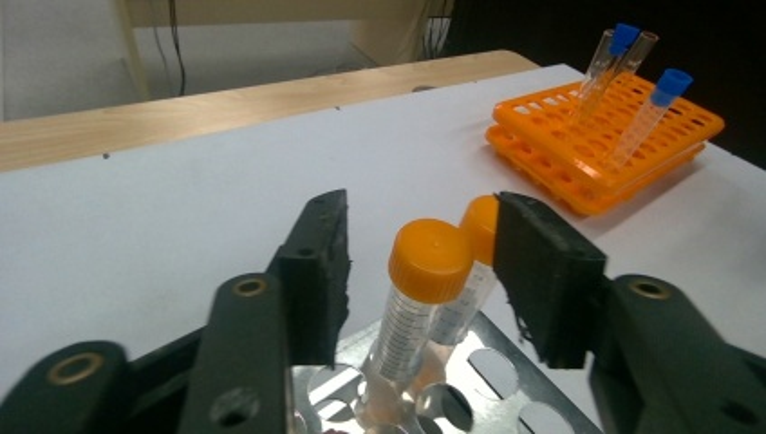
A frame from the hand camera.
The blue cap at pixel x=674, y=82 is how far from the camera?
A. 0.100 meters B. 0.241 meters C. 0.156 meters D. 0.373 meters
B. 0.241 meters
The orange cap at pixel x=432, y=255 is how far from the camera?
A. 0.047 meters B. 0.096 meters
B. 0.096 meters
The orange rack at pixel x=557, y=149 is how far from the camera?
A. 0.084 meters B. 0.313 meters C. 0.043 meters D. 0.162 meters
B. 0.313 meters
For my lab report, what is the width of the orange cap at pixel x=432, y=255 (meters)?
0.019 meters
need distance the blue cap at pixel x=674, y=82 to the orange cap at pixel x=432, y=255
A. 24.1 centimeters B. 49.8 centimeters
A. 24.1 centimeters
